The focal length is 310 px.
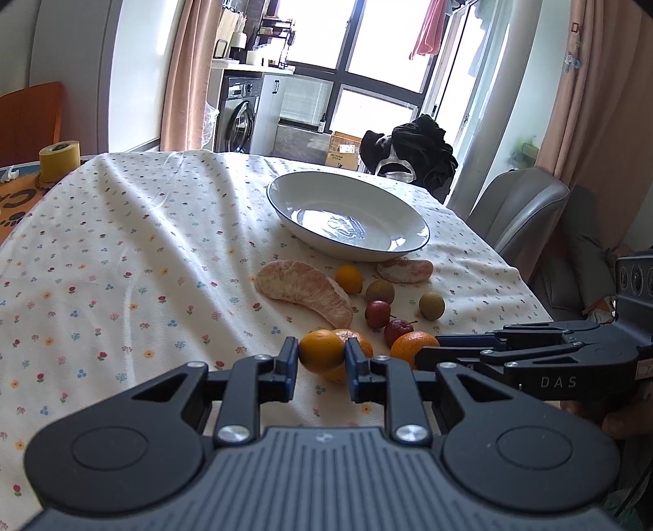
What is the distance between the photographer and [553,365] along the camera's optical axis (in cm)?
11.3

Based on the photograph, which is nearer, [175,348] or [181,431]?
[181,431]

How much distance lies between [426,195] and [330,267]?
41.1 cm

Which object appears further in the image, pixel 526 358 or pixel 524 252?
pixel 524 252

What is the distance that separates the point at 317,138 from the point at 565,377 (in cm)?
292.9

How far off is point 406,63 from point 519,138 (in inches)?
66.43

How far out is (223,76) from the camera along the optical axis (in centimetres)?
130.3

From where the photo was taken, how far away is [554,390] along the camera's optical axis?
0.108 meters

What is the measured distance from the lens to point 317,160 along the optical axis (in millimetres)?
2832

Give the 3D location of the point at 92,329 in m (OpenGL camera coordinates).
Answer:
(-0.174, -0.043, -0.178)

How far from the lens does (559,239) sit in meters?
1.157

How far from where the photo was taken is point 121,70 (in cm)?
64.2

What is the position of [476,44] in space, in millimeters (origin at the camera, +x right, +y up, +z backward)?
(1110, 1639, -1507)

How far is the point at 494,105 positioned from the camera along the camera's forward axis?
105.0cm

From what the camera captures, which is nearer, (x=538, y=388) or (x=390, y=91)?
(x=538, y=388)

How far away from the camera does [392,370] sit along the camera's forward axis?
9.4 centimetres

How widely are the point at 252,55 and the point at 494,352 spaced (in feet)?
7.063

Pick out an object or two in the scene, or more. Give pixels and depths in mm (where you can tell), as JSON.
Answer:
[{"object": "tangerine", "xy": [364, 343]}, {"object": "small orange citrus", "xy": [321, 350], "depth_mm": 138}, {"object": "grey chair", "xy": [518, 208]}]
